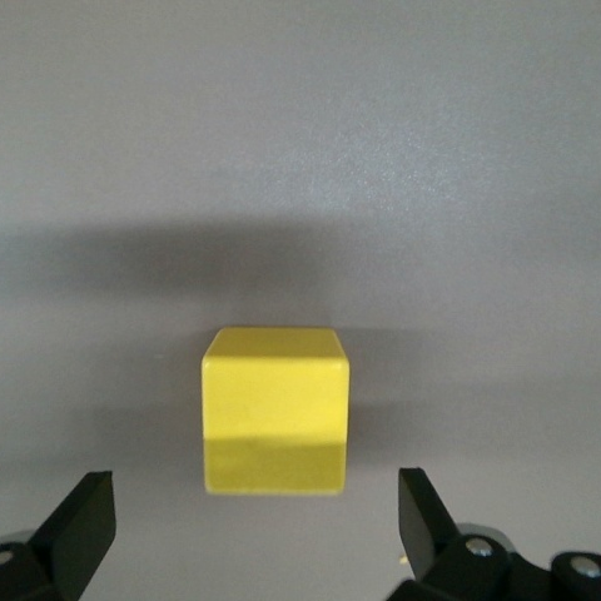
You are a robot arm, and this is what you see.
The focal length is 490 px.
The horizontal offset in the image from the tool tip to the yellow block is 0.7 cm right.
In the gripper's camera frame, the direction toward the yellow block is up.
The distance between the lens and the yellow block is 16.3 cm.
